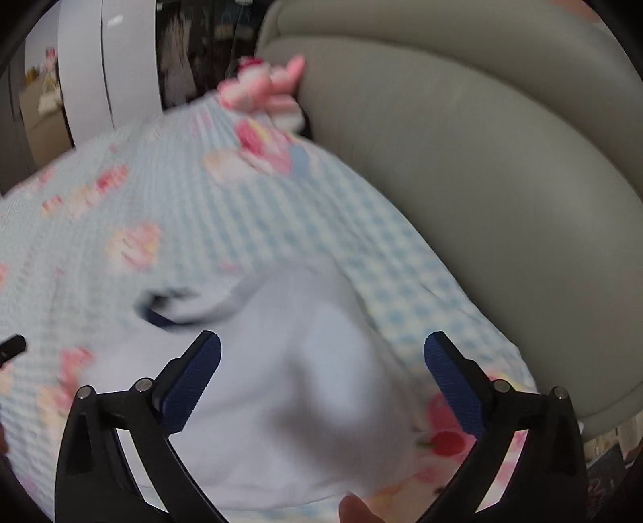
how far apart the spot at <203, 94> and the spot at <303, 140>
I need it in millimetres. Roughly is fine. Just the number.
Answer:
1609
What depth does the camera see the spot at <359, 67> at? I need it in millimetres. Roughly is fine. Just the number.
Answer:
378
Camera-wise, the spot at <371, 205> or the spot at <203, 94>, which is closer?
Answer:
spot at <371, 205>
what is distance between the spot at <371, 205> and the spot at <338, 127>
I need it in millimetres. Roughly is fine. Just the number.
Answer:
215
